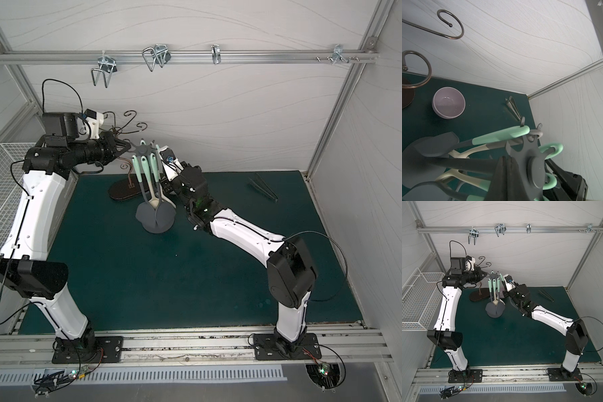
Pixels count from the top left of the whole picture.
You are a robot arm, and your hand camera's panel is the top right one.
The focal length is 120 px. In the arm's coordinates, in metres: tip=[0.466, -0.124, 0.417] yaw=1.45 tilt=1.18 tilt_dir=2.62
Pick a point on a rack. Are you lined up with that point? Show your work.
Rack: pixel (533, 165)
Going straight down, the gripper lands at: (416, 172)
Offset right in the picture ≈ 0.032 m
Offset up in the picture ≈ 0.000 m
Picture right, in the arm's axes = (cos(yaw), sin(yaw)) = (cos(1.45), sin(1.45)) = (0.121, 0.993)
Picture up, in the arm's axes = (-sin(yaw), cos(yaw)) = (-0.993, 0.121)
Move = offset right · picture right + offset up · picture up = 0.032 · (0.121, 0.993) + 0.000 · (-0.993, 0.121) = (0.004, 0.032) m
Target = tip + move = (0.466, -0.124) + (0.004, 0.032) = (0.470, -0.092) m
Length of the move = √(0.004² + 0.032²) = 0.032 m
Lined up (within 0.02 m)? 0.032 ≥ 0.02, so no
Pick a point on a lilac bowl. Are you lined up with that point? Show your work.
Lilac bowl: pixel (444, 114)
Going straight down, the gripper lands at: (416, 172)
Offset right in the picture ≈ 0.024 m
Offset up in the picture ≈ 0.177 m
Picture right, in the arm's axes = (cos(yaw), sin(yaw)) = (cos(1.45), sin(1.45)) = (0.121, 0.993)
Picture up, in the arm's axes = (-sin(yaw), cos(yaw)) = (-0.993, 0.121)
Move = offset right · picture right + offset up · picture up = 0.024 · (0.121, 0.993) + 0.177 · (-0.993, 0.121) = (-0.173, 0.045) m
Target = tip + move = (0.466, -0.124) + (-0.173, 0.045) = (0.293, -0.079) m
Length of the move = √((-0.173)² + 0.045²) = 0.179 m
Lined up (within 0.02 m)? 0.179 ≥ 0.02, so no
